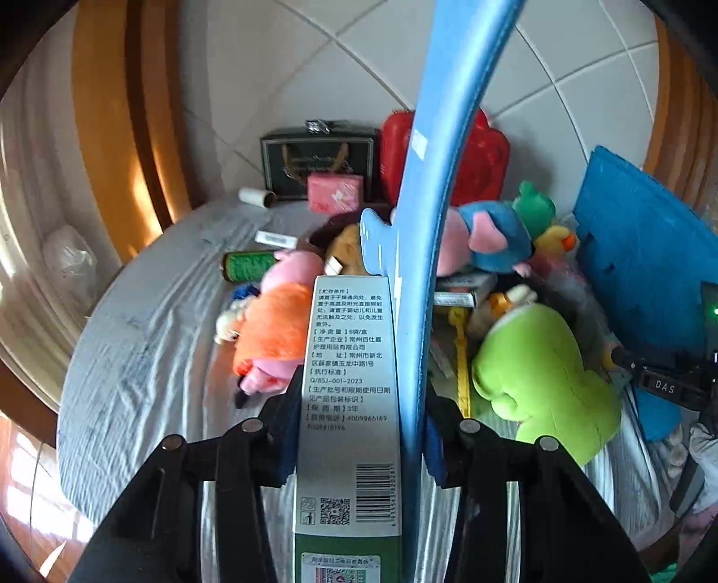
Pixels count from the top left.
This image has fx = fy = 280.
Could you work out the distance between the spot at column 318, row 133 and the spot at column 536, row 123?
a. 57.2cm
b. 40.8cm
a.
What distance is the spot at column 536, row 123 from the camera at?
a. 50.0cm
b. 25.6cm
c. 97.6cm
a.
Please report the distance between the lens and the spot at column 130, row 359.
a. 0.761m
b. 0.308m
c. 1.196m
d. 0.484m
b.
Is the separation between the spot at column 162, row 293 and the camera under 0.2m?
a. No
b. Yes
a.
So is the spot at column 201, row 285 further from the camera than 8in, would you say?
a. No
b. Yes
b.
